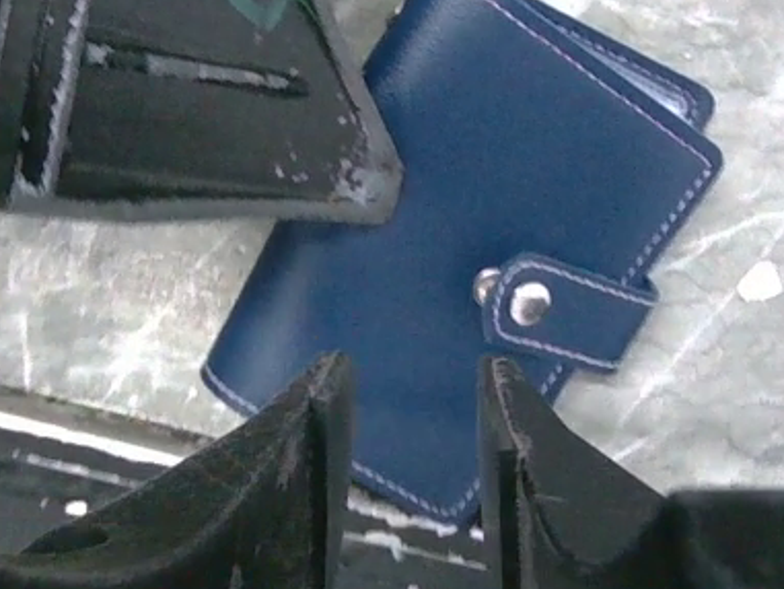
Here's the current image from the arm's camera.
Side to side, the width of the strap at column 564, row 314 is about 2.1 cm.
The estimated distance from the strap at column 564, row 314 to the dark navy folding card holder at column 546, row 124 is 4.1 cm.
